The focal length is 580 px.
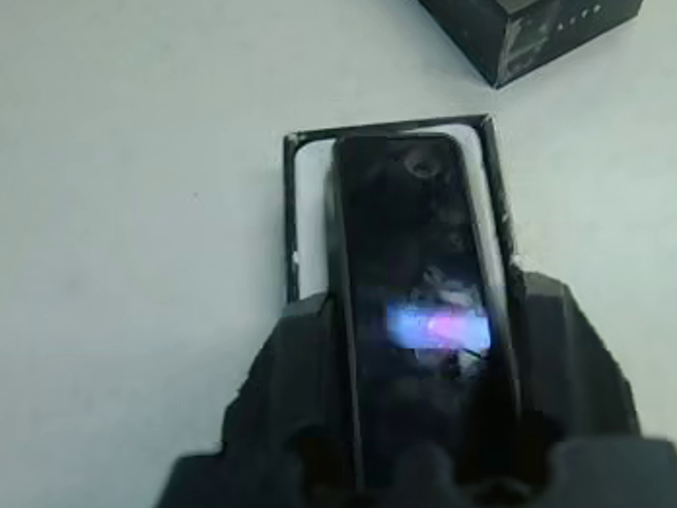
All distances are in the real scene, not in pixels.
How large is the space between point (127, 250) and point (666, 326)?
13.6 cm

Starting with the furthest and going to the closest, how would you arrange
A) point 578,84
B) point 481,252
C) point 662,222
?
1. point 578,84
2. point 662,222
3. point 481,252

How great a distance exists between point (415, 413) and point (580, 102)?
0.109 meters

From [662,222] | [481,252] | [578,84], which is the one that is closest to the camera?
[481,252]

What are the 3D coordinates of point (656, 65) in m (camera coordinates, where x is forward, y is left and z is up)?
(0.164, -0.093, 0.056)

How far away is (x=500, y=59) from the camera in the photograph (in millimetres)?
157

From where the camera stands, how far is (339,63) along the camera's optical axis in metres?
0.176

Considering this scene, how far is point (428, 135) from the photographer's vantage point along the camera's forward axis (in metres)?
0.128

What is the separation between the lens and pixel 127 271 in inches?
6.04

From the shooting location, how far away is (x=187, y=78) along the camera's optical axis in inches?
6.99

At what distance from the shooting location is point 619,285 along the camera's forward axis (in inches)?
5.38

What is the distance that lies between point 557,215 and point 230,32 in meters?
0.109

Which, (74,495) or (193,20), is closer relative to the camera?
(74,495)

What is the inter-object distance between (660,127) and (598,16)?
36mm

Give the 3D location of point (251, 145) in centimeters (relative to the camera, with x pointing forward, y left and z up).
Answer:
(16.6, 2.3, 2.9)

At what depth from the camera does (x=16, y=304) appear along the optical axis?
6.00 inches

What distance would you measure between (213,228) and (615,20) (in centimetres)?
13.0

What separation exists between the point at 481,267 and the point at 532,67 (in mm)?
82

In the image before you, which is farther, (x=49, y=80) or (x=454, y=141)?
(x=49, y=80)

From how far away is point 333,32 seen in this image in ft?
0.593

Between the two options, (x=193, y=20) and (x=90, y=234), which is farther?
(x=193, y=20)

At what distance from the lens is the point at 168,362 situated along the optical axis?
0.142 metres

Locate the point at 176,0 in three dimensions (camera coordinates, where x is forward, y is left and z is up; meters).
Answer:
(0.191, 0.047, 0.074)
